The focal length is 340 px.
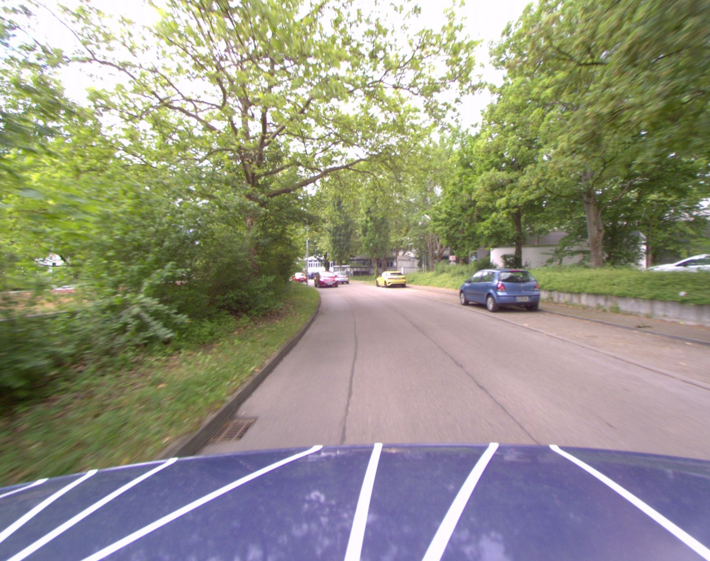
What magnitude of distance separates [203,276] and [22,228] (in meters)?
6.72

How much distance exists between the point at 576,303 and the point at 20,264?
1390 centimetres

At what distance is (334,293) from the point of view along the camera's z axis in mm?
25847

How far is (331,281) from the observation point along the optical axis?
33296mm

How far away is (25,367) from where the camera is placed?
155 inches

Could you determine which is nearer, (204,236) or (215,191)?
(215,191)

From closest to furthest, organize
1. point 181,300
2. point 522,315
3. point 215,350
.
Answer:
point 215,350, point 181,300, point 522,315

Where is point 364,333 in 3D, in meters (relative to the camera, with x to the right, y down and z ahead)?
(0.29, 1.42, 9.16)

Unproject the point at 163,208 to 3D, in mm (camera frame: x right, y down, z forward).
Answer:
(-3102, -1175, 5801)

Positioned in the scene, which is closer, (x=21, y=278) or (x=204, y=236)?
(x=21, y=278)

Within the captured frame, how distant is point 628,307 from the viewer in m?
9.22

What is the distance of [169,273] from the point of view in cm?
683

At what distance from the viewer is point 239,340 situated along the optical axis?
714 cm

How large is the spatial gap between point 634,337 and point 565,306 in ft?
16.4

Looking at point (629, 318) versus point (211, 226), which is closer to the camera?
point (211, 226)

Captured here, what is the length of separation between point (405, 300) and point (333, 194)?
768cm

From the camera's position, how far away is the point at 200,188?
19.1 ft

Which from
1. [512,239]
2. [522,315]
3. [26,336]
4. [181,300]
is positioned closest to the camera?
[26,336]

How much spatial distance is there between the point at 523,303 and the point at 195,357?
9307 mm

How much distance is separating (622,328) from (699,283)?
7.68 ft

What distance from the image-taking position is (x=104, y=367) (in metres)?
5.20

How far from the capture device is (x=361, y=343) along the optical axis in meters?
8.01

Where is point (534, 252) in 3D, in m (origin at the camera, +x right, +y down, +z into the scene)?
(13.79, -2.13, 25.15)
